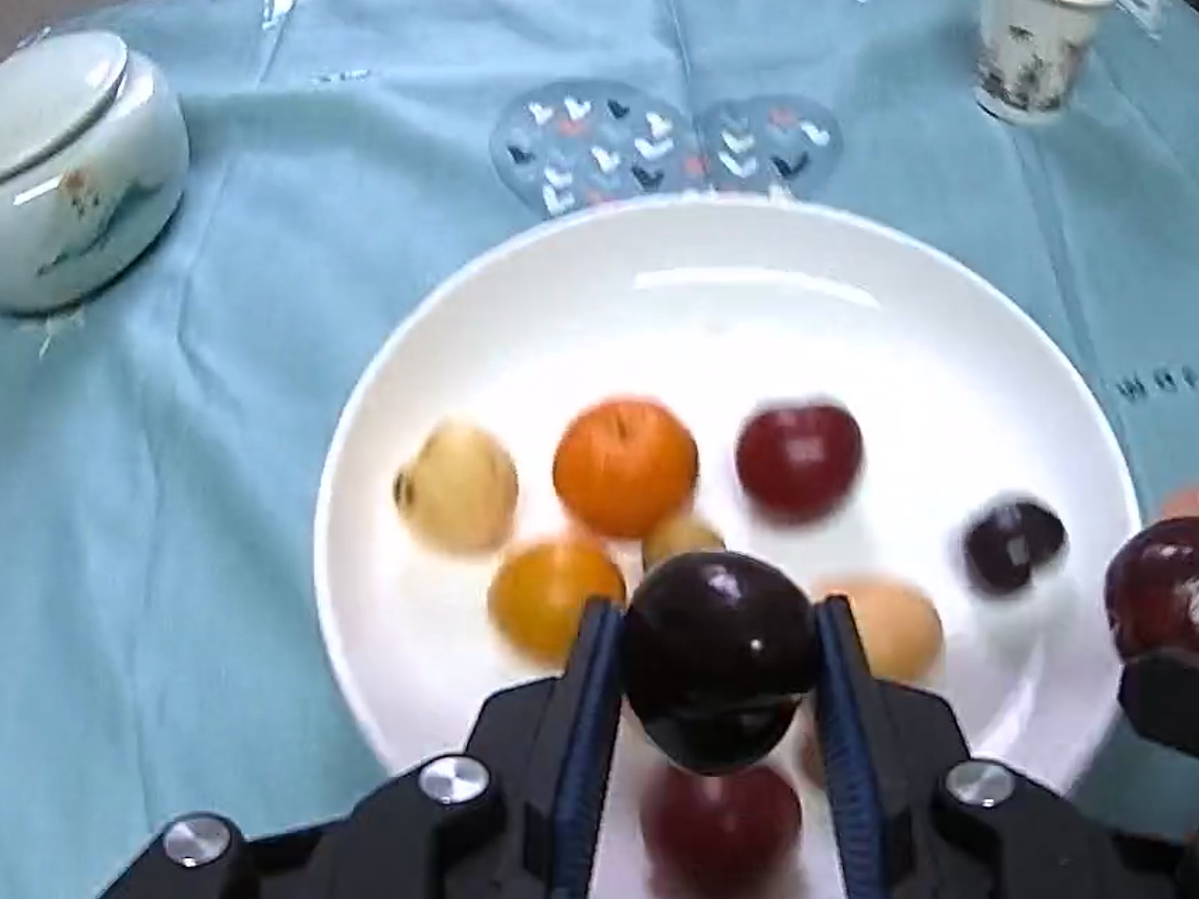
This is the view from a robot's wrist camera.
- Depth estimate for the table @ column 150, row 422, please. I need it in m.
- Roughly 0.274 m.
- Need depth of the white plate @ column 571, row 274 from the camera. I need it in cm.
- Roughly 30.9 cm.
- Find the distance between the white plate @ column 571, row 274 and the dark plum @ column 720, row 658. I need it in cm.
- Roughly 22.3 cm.
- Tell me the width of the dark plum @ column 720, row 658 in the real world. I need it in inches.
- Roughly 1.0 in.
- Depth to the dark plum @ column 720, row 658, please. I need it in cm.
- Roughly 10.6 cm.
